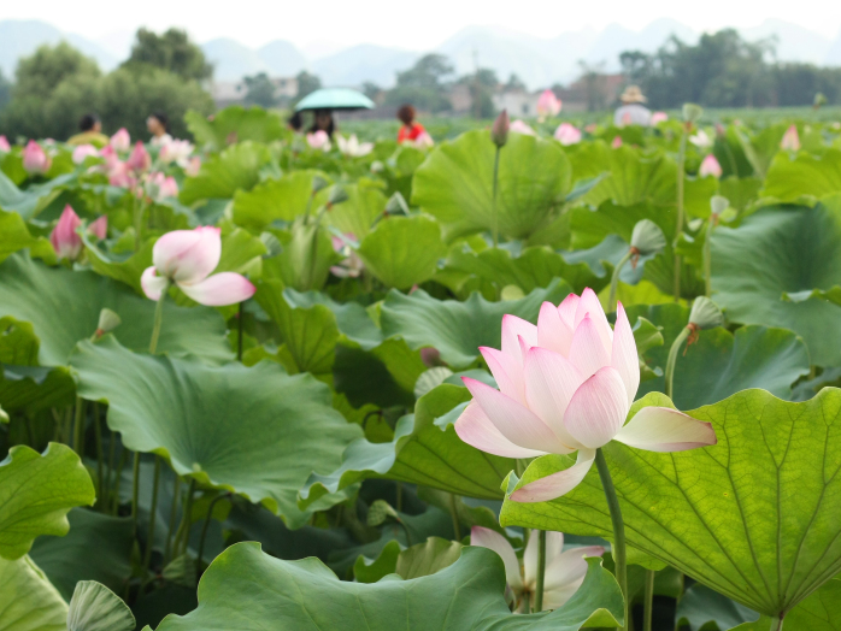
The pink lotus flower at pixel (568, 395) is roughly 0.22 m across.
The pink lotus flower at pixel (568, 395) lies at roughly 1.19 m from the camera.
